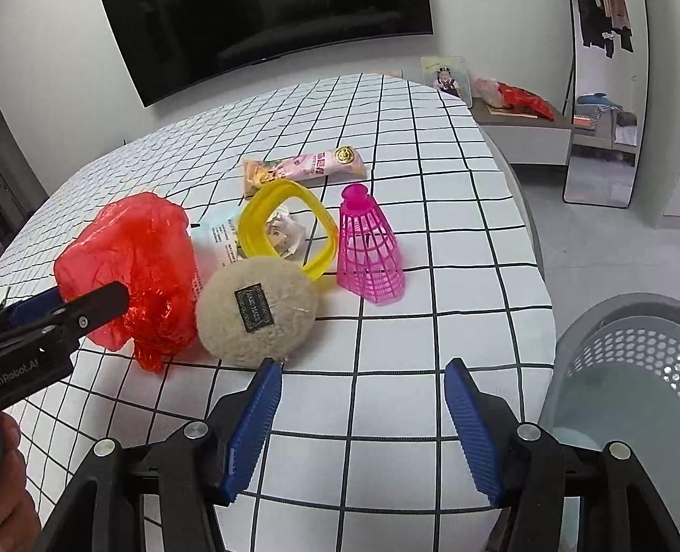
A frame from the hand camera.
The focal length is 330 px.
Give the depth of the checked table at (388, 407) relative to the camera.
That's 16.3cm.
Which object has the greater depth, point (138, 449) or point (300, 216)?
I'd go with point (300, 216).
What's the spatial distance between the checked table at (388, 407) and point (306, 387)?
Roughly 4.9cm.
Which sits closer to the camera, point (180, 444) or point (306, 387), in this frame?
Closer: point (180, 444)
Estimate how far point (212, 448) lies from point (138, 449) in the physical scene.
I get 2.4cm.
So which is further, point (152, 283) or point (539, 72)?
Point (539, 72) is further away.
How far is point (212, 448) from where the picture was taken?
7.1cm, roughly.
